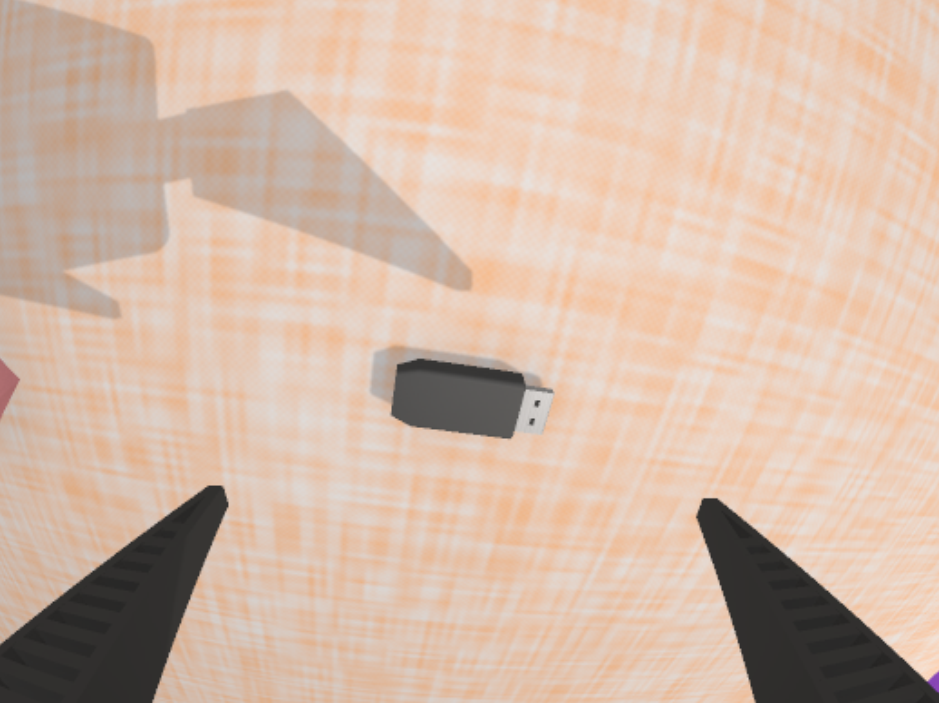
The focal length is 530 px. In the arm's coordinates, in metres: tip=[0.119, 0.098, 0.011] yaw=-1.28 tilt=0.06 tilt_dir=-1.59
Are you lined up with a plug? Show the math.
Plug: pixel (468, 399)
Spot straight below the gripper: (456, 392)
Gap right in the image: about 0.003 m
Gap up in the image: about -0.003 m
Image right, in the arm's axes = (cos(yaw), sin(yaw)) = (cos(-1.28), sin(-1.28)) = (0.287, -0.958)
Image up, in the arm's axes = (-sin(yaw), cos(yaw)) = (0.958, 0.287)
Move = gap right * image right + gap up * image up = 0.003 * (0.287, -0.958) + (-0.003) * (0.958, 0.287) = (-0.002, -0.004) m
Goal = tip + move = (0.119, 0.098) + (-0.002, -0.004) = (0.117, 0.094) m
Length of the move = sqrt((-0.002)^2 + (-0.004)^2) = 0.004 m
Lined up (within 0.02 m)? 0.004 < 0.02, so yes
